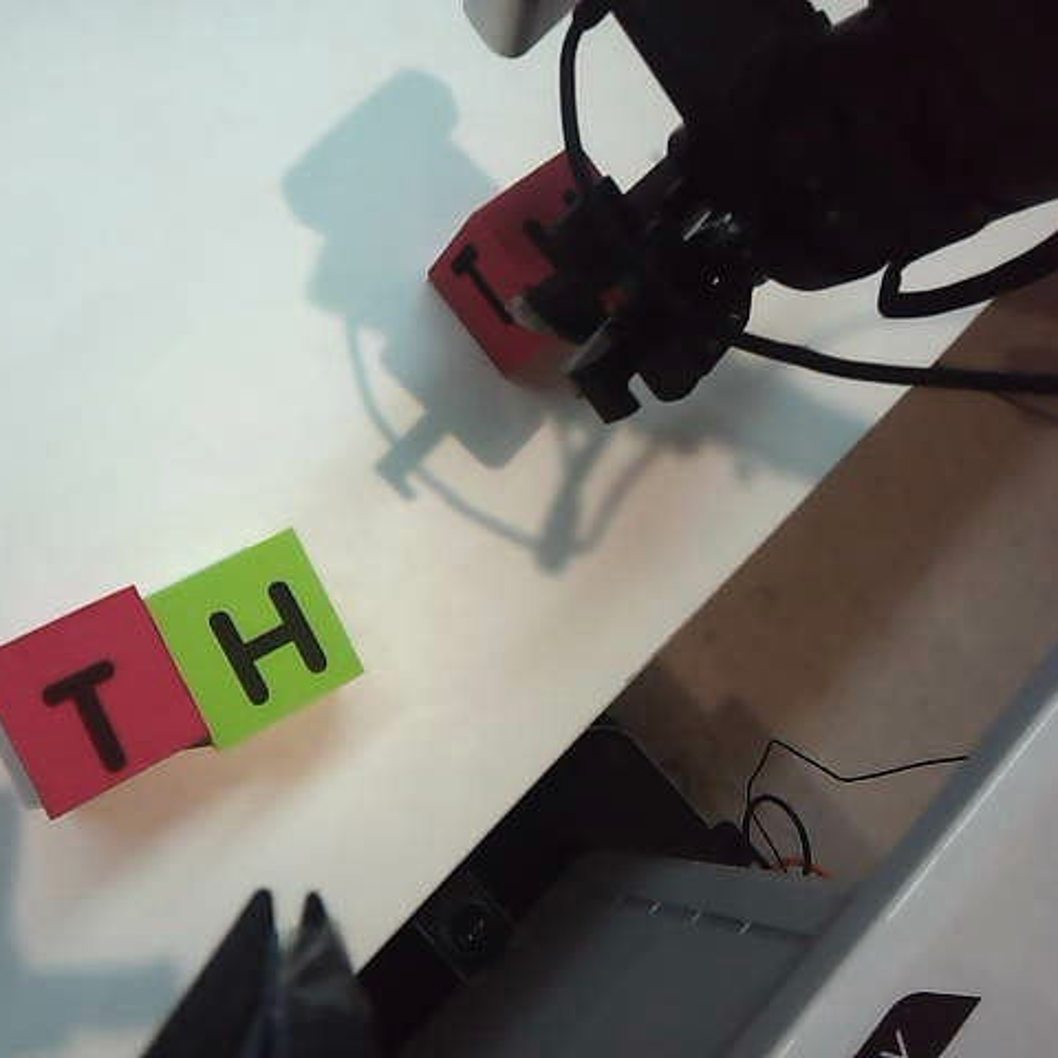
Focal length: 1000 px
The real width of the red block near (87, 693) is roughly five centimetres.
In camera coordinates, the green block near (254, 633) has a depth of thirty centimetres.
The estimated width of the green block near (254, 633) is five centimetres.
